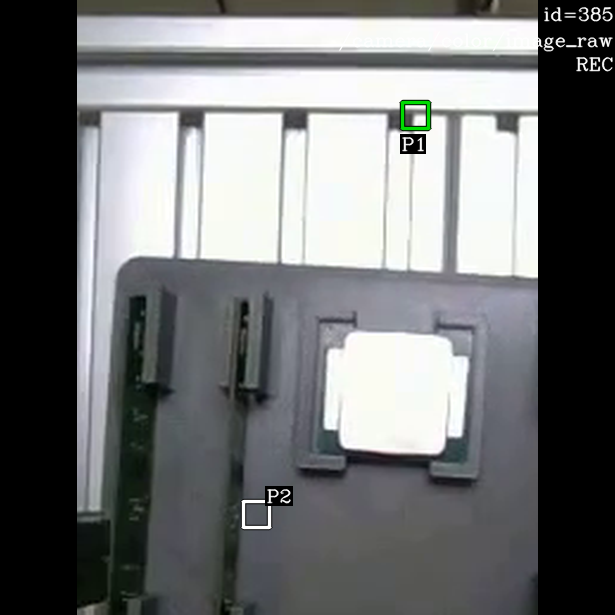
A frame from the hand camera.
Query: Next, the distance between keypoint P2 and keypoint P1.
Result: 163 millimetres
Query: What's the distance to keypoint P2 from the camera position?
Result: 334 millimetres
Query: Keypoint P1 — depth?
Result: 373 millimetres
